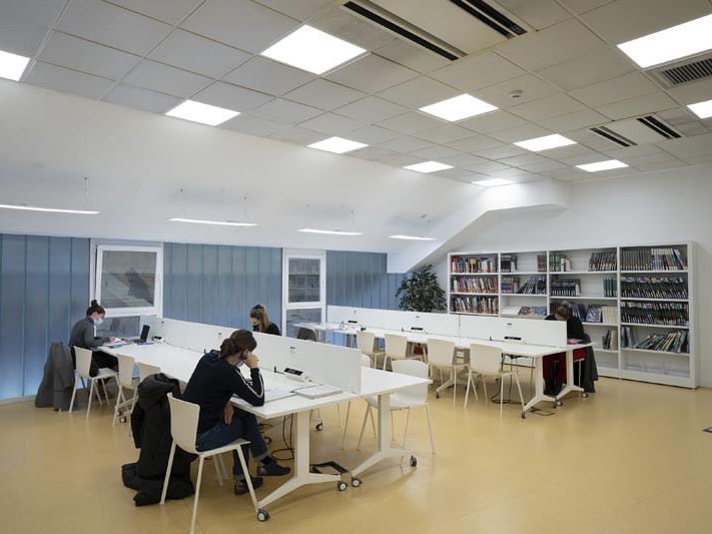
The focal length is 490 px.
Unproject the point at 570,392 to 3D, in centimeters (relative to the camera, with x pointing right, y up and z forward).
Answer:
(300, -176, 696)

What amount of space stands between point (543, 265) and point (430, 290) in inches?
93.7

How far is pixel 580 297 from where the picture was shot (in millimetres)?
8356

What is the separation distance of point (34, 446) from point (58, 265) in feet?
9.37

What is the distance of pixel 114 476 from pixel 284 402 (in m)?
1.64

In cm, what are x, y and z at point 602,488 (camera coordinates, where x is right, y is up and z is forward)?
(187, -168, 378)

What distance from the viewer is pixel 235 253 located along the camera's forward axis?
852cm

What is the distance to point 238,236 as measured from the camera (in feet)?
26.6

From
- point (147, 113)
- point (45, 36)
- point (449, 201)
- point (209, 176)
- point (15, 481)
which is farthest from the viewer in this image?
point (449, 201)

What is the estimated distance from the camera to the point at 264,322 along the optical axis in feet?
18.2

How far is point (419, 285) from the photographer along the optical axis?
34.5 ft

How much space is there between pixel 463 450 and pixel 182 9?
4.20 metres

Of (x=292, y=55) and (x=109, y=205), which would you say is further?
(x=109, y=205)

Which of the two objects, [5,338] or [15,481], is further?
[5,338]

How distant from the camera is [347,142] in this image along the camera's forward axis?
600cm

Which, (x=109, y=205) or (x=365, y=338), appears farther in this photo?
(x=365, y=338)

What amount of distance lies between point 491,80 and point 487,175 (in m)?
3.90

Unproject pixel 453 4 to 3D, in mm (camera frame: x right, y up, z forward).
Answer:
(570, 1542, 2906)

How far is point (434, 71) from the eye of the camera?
3923 millimetres

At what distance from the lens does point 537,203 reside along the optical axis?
8.35 m

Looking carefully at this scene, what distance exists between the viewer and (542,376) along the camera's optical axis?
20.6ft

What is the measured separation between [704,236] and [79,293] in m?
9.11

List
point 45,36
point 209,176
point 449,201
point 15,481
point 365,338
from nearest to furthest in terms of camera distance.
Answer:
point 45,36, point 15,481, point 209,176, point 365,338, point 449,201
